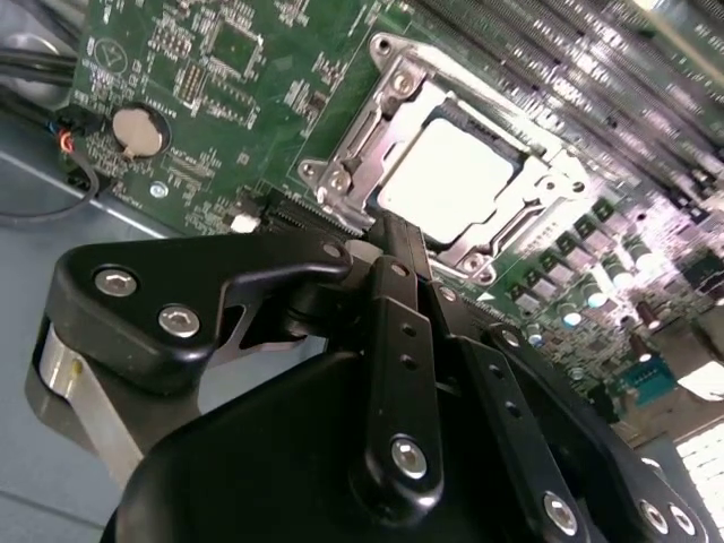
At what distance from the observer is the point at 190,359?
0.227 feet

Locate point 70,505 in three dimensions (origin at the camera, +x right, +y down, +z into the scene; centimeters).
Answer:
(-8.0, 6.5, 12.2)

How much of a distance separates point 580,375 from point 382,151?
164 millimetres

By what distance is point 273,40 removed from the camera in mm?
159

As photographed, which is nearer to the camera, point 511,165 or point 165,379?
point 165,379

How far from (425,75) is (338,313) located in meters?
0.10

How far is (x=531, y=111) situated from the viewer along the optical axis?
0.534 ft

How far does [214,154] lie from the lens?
187 millimetres

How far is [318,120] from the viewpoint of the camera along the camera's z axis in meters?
0.17

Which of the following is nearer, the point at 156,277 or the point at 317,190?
the point at 156,277

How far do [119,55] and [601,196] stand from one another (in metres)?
0.20

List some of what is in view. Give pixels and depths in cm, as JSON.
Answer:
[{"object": "metal-framed socket", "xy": [341, 182], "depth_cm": 18.4}, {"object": "green motherboard", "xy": [205, 68], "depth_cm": 16.7}, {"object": "cpu", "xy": [447, 182], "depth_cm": 17.5}]

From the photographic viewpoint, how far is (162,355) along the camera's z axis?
67mm

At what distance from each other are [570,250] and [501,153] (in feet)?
0.18

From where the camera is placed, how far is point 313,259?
10.6 cm

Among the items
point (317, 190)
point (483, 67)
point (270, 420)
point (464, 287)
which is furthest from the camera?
point (464, 287)

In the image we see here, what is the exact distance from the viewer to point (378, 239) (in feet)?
0.48

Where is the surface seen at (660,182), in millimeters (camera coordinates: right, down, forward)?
(116, -33, 172)
